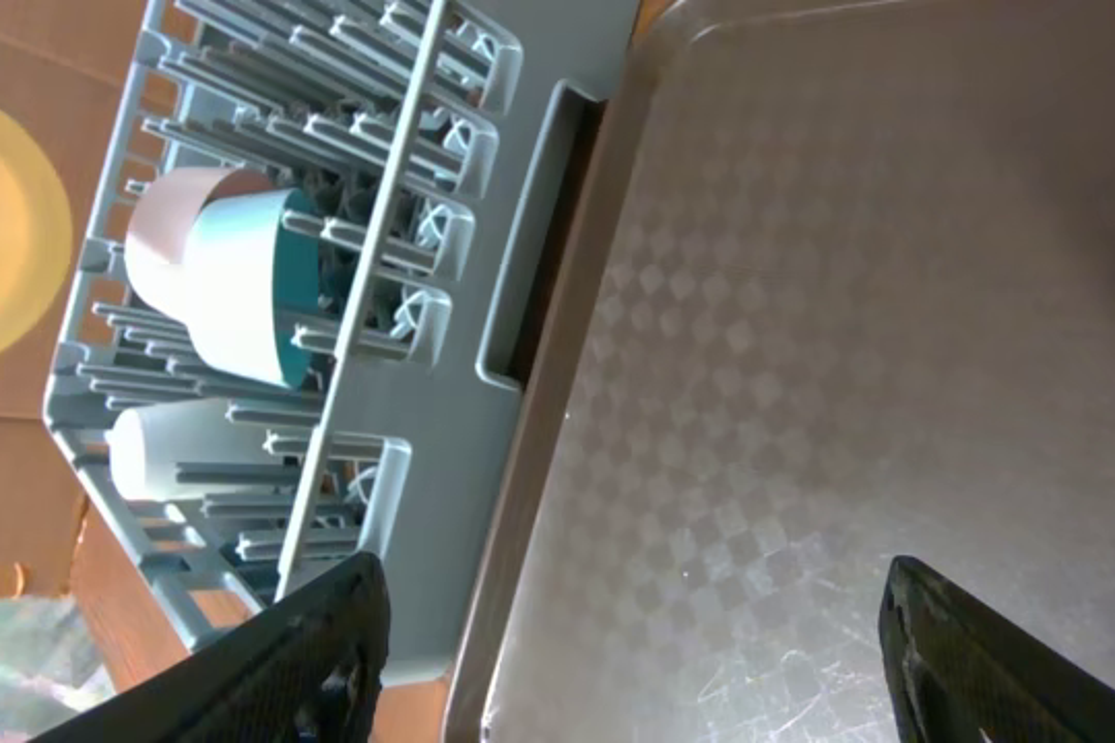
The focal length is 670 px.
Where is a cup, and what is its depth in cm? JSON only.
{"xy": [248, 261], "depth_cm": 34.4}
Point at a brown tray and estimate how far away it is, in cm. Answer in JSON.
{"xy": [924, 343], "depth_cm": 22.8}
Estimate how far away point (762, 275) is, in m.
0.270
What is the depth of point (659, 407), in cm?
29.1
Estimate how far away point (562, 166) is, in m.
0.337
